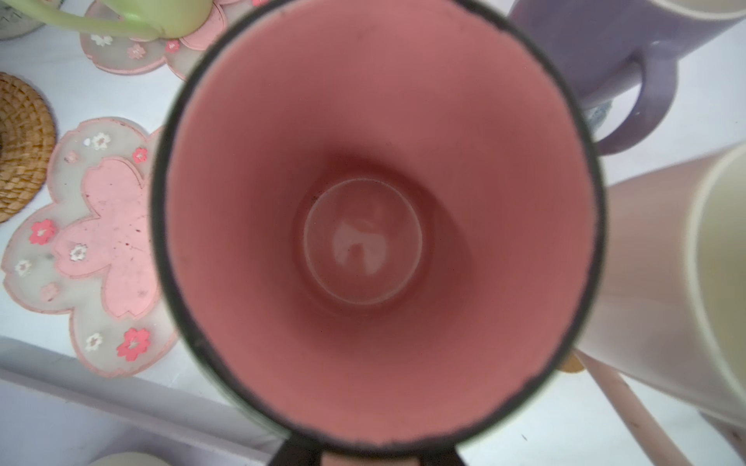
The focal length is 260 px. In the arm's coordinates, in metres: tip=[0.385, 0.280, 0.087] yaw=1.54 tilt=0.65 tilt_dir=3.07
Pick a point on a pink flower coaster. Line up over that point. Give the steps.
Pink flower coaster: pixel (79, 267)
Spot straight below the gripper: (357, 326)
Offset right in the picture ≈ -0.175 m
Offset up in the picture ≈ 0.035 m
Picture right, in the arm's axes = (cos(yaw), sin(yaw)) = (cos(1.54), sin(1.54)) = (0.031, 1.000)
Picture up, in the arm's axes = (-sin(yaw), cos(yaw)) = (-1.000, 0.031)
Move = offset right × picture right + offset up × picture up = -0.175 × (0.031, 1.000) + 0.035 × (-1.000, 0.031) = (-0.040, -0.174) m
New position = tip + move = (0.385, 0.280) + (-0.040, -0.174) = (0.345, 0.106) m
Length of the move = √((-0.040)² + (-0.174)²) = 0.179 m
Lined up to begin with (within 0.02 m)? 0.179 ≥ 0.02, so no
